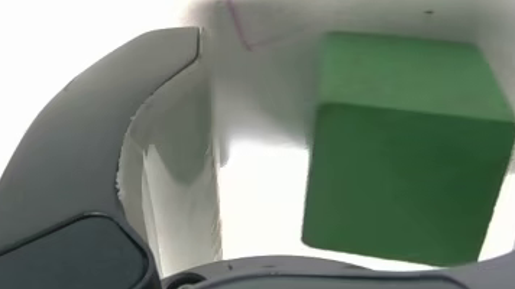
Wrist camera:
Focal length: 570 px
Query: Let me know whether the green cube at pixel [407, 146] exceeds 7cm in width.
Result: No
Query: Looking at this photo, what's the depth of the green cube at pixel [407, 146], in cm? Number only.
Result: 11.7
